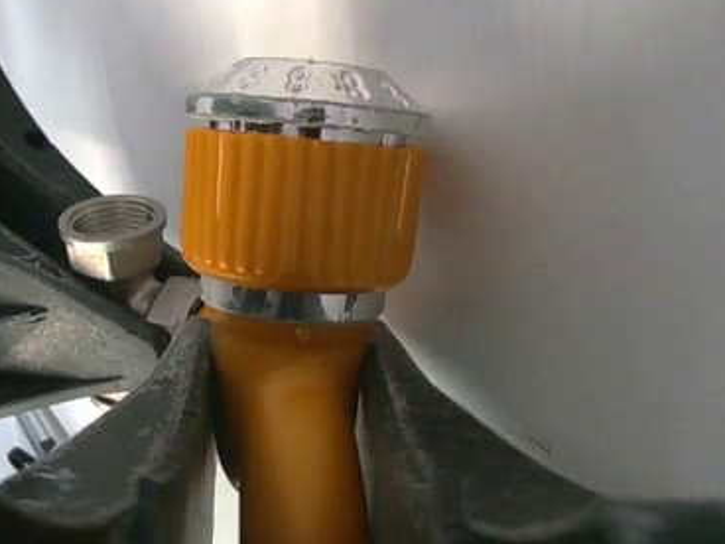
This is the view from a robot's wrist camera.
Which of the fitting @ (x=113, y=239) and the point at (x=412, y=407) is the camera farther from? Of the fitting @ (x=113, y=239) and the point at (x=412, y=407), the more distant from the viewpoint is the fitting @ (x=113, y=239).
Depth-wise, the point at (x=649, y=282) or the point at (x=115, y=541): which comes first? Weighing the point at (x=649, y=282) against the point at (x=115, y=541) for camera distance, the nearer is the point at (x=115, y=541).
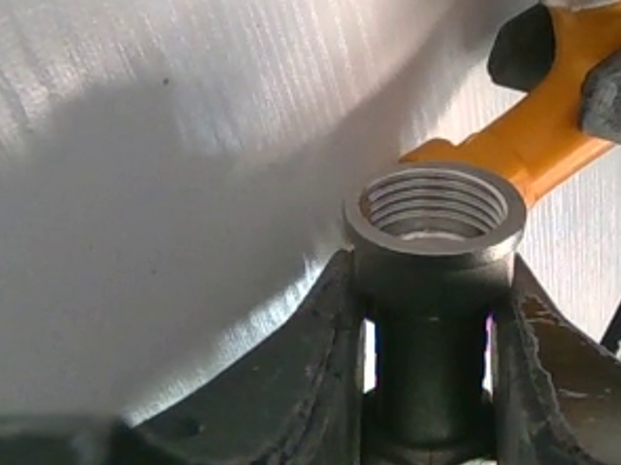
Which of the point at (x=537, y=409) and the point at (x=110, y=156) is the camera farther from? Of the point at (x=537, y=409) and the point at (x=110, y=156), the more distant from the viewpoint is the point at (x=110, y=156).
